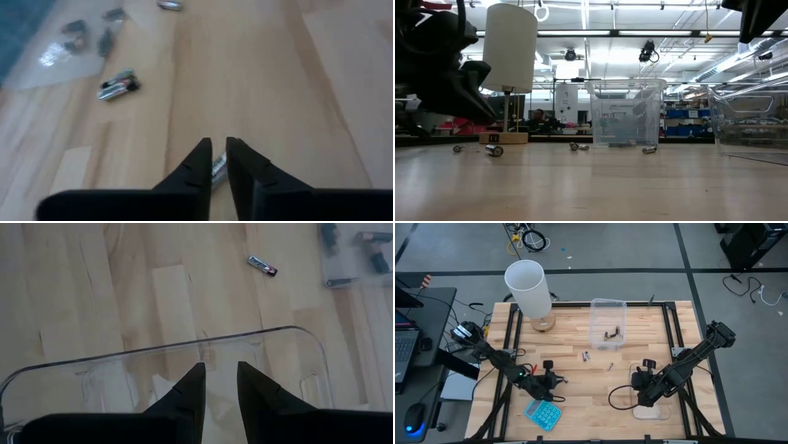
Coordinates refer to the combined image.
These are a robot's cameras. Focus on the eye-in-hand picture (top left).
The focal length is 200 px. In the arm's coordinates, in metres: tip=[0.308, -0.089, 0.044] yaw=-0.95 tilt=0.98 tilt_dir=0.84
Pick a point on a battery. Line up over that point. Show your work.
Battery: at (217, 167)
Spot straight below the gripper: (232, 172)
Offset right in the image ≈ -0.009 m
Offset up in the image ≈ 0.003 m
Image right, in the arm's axes = (cos(yaw), sin(yaw)) = (cos(-0.95), sin(-0.95)) = (0.582, -0.813)
Image up, in the arm's axes = (-sin(yaw), cos(yaw)) = (0.813, 0.582)
Move = offset right · image right + offset up · image up = -0.009 · (0.582, -0.813) + 0.003 · (0.813, 0.582) = (-0.003, 0.009) m
Target = tip + move = (0.308, -0.089) + (-0.003, 0.009) = (0.305, -0.080) m
Length of the move = √((-0.003)² + 0.009²) = 0.009 m
Lined up before the move (within 0.02 m)? 0.009 < 0.02, so yes
